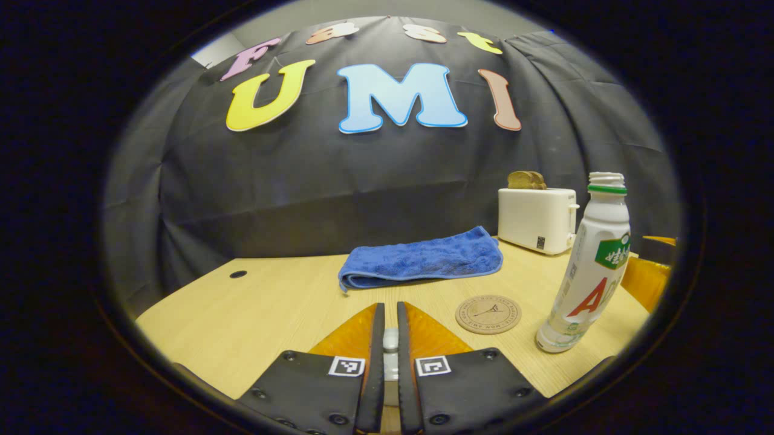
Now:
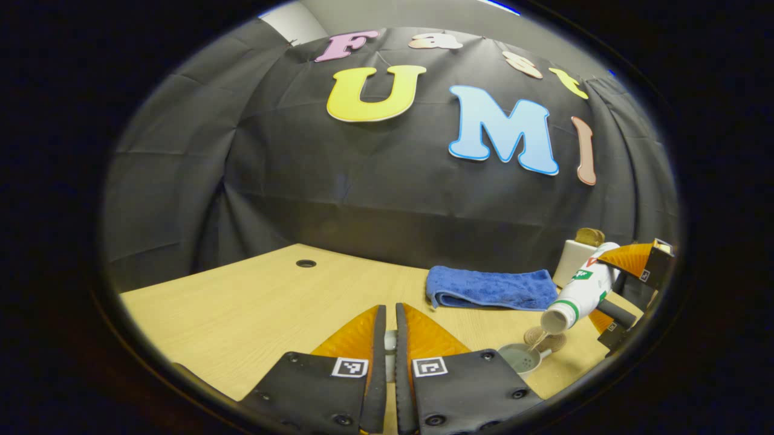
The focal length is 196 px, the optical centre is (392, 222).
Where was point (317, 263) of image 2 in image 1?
[248, 272]
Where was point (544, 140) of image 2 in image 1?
[445, 95]
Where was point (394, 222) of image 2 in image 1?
[305, 214]
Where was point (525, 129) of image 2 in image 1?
[421, 89]
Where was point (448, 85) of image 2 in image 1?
[337, 69]
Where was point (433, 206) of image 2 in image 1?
[336, 189]
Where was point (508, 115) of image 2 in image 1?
[400, 80]
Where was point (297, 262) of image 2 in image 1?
[231, 275]
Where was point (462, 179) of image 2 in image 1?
[359, 154]
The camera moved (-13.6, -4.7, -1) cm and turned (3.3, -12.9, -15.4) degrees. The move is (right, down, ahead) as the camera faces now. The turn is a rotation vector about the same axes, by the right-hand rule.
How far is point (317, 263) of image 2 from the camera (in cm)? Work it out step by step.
In image 1: (248, 272)
Lens distortion: too large to triangulate
Depth ≈ 55.9 cm
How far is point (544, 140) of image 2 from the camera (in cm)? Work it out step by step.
In image 1: (445, 95)
Lens distortion: too large to triangulate
Depth ≈ 48.7 cm
